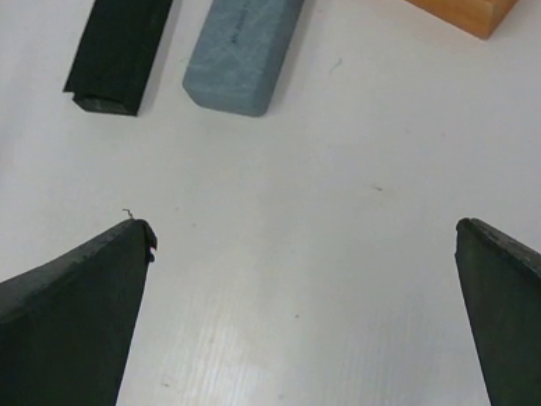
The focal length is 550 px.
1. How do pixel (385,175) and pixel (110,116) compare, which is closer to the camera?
pixel (385,175)
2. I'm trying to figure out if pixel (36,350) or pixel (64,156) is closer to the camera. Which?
pixel (36,350)
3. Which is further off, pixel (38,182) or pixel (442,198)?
pixel (38,182)
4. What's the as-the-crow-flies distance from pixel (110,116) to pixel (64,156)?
52mm
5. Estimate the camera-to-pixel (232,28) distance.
433mm
